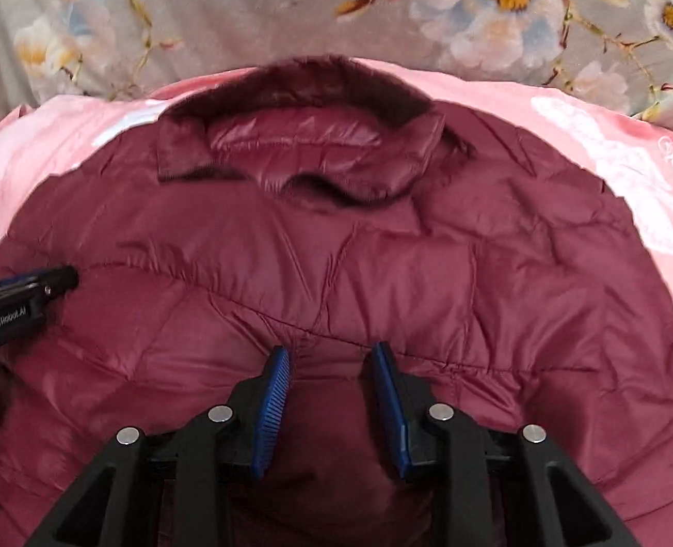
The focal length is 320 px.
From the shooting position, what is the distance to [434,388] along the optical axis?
104mm

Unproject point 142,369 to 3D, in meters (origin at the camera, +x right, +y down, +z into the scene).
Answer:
(-0.080, 0.040, 0.109)

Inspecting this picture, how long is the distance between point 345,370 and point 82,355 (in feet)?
0.41

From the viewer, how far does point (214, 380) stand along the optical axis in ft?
0.36

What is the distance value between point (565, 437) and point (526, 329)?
0.05 meters

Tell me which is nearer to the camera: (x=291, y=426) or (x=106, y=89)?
(x=291, y=426)

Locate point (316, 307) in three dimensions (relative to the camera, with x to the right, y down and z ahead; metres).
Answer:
(-0.008, 0.013, 0.127)

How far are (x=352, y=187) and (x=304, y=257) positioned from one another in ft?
0.17

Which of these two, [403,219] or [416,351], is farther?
[403,219]

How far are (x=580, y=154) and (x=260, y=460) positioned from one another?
35.9cm

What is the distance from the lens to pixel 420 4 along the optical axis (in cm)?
26.6

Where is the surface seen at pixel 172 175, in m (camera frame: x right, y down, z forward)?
(-0.117, -0.070, 0.197)

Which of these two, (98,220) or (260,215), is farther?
(98,220)

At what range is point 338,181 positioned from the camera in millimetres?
170

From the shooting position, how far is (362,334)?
121 mm

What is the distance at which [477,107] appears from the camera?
26.8cm

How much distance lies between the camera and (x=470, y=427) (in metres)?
0.07

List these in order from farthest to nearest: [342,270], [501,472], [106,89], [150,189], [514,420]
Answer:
[106,89], [150,189], [342,270], [514,420], [501,472]

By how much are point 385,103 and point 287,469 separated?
0.24 meters

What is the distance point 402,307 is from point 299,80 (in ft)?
0.73

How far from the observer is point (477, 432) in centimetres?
6.4

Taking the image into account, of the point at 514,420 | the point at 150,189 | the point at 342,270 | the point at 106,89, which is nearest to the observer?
the point at 514,420

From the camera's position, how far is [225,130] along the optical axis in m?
0.25
